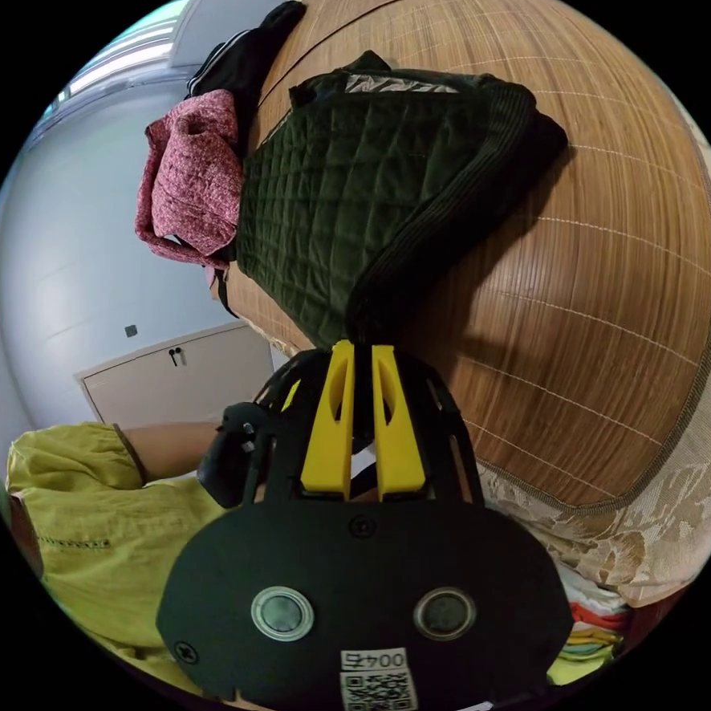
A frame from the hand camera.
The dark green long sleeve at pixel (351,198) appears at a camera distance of 0.2 meters.
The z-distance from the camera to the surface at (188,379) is 2.1 meters.
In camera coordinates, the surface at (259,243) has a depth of 0.5 meters.
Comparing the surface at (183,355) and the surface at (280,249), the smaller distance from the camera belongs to the surface at (280,249).
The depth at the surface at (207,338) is 2.1 meters.
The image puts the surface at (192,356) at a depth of 2.1 meters.
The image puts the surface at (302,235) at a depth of 0.3 meters.
